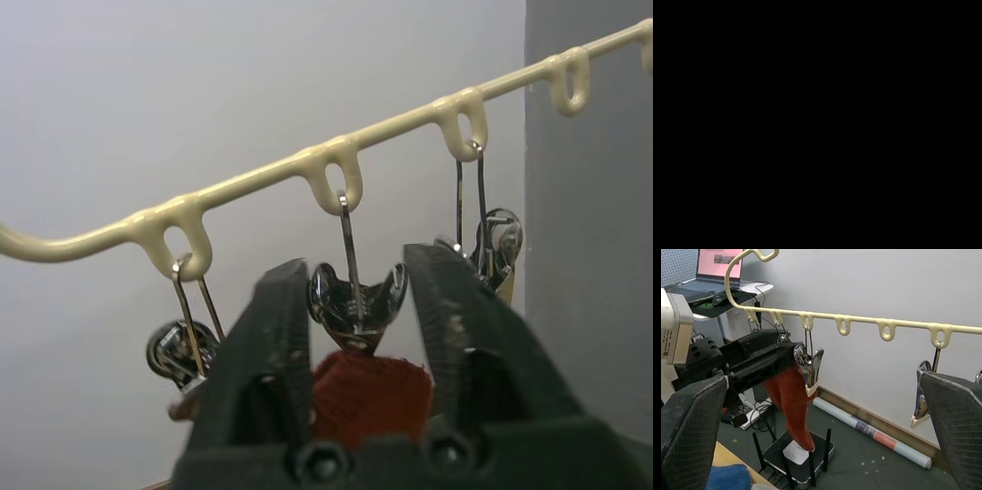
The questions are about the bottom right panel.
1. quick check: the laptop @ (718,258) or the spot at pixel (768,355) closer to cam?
The spot at pixel (768,355).
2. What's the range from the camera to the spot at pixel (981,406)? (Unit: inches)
About 3.0 inches.
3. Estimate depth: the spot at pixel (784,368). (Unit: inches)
About 9.3 inches.
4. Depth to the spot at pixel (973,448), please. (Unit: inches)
About 3.1 inches.
